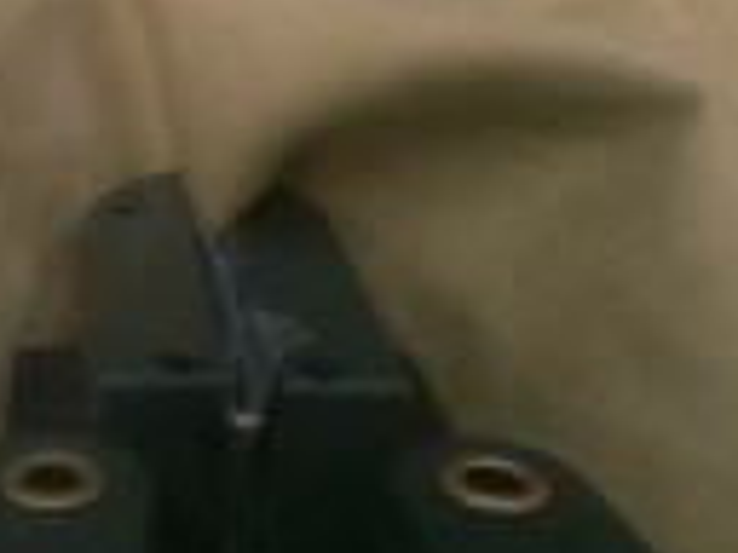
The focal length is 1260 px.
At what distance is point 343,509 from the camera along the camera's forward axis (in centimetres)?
8.3

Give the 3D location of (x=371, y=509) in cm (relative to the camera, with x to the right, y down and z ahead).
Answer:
(0.0, 1.4, 7.7)

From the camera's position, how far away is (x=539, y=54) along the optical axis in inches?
4.49

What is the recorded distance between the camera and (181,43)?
0.13 m

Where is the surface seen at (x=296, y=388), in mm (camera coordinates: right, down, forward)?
(-5, 7, 82)

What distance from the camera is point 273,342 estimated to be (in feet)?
0.29

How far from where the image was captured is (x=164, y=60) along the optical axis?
131mm

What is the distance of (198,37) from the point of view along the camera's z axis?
12.5 centimetres

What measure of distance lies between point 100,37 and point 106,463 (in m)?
0.07

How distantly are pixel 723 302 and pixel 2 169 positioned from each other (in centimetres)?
6.9

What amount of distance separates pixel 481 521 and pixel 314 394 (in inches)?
0.58

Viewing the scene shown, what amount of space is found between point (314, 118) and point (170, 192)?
1.7cm

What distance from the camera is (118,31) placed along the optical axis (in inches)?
5.27

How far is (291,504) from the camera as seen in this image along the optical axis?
83 mm

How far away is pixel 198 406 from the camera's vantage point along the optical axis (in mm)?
82

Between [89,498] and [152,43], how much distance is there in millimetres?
73

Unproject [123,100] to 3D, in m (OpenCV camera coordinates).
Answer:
(-0.027, -0.019, 0.135)
